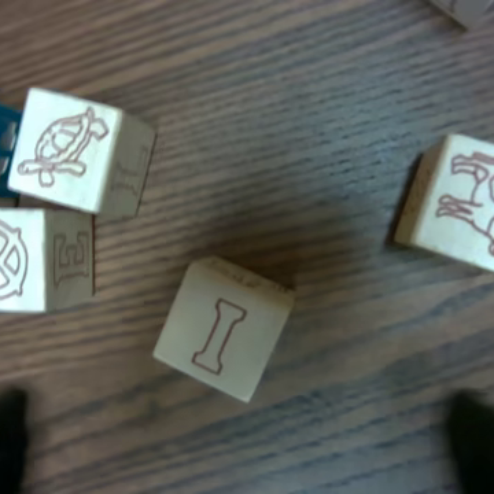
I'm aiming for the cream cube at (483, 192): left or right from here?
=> Right.
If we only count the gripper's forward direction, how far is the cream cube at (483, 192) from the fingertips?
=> Approximately 34 mm.
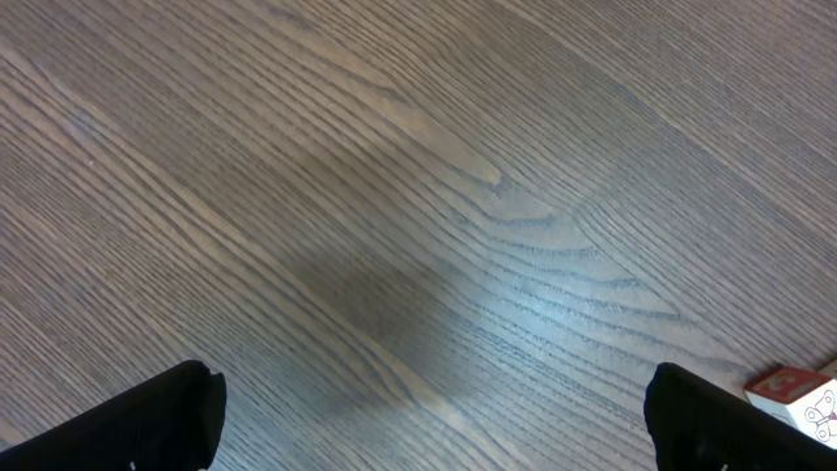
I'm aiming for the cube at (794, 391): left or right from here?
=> Right.
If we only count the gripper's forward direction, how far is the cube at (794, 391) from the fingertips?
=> Approximately 95 mm.
